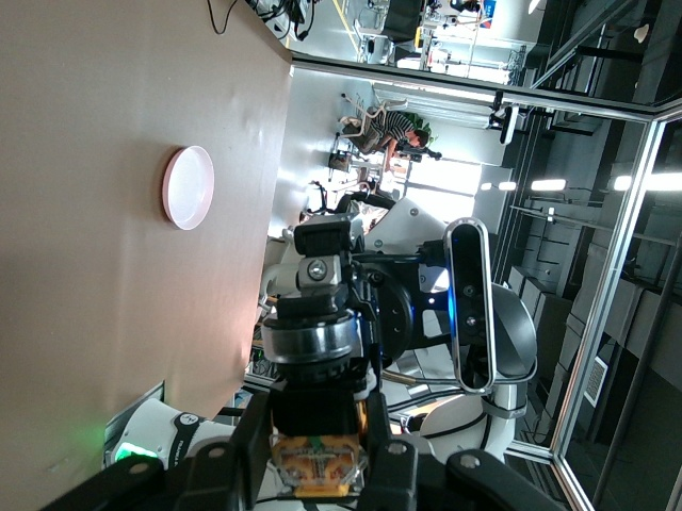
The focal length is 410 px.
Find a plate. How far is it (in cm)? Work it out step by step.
Position in the image: (188, 180)
Opposite edges: (188, 147), (188, 229)
Size in pixels = 229 - 147 = 82 px
Physical size ≈ 18.2 cm
Depth = focal length × physical size / size in pixels = 410 × 18.2 / 82 = 91.0 cm
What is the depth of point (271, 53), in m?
1.21
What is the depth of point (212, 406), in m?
1.34
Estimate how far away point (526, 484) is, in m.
0.10
